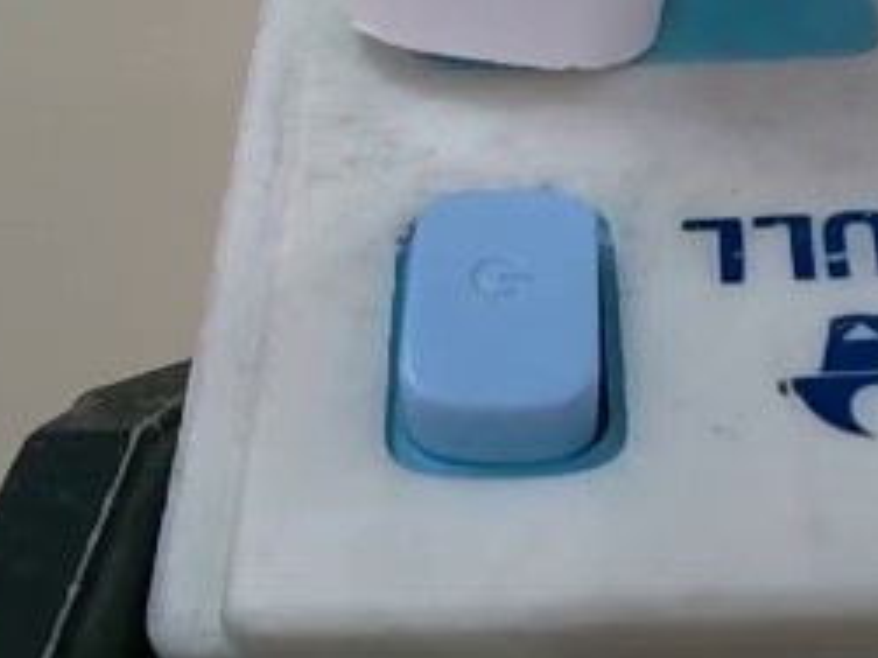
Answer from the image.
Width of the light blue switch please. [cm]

About 1.1 cm across.

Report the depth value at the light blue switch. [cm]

I'd say 7.6 cm.

